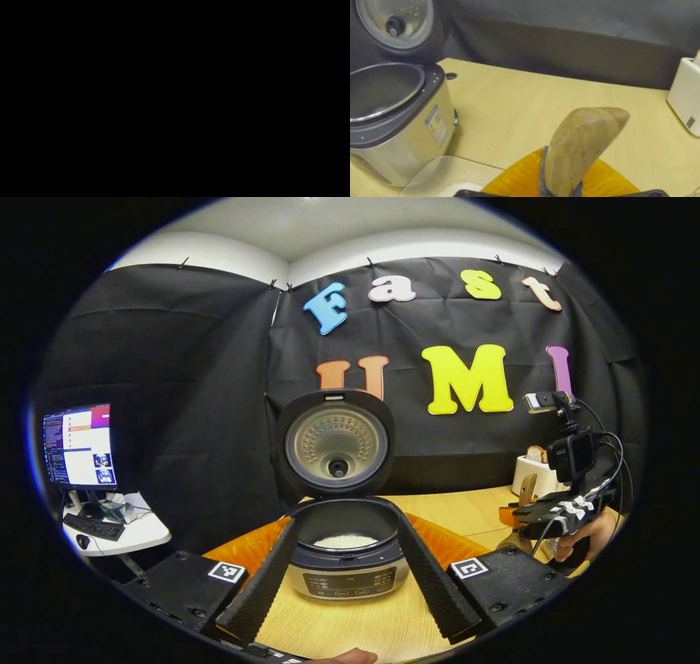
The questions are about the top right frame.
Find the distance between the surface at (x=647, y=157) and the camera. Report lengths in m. 0.322 m
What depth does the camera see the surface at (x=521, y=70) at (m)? 0.769 m
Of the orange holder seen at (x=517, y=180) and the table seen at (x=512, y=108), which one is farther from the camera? the table
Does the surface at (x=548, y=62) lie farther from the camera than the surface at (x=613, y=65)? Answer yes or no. yes
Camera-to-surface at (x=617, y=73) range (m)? 0.605 m
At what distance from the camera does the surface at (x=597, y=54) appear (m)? 0.595 m
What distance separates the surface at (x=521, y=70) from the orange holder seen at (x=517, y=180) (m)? 0.690 m
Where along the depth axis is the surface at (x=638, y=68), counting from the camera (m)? 0.557 m
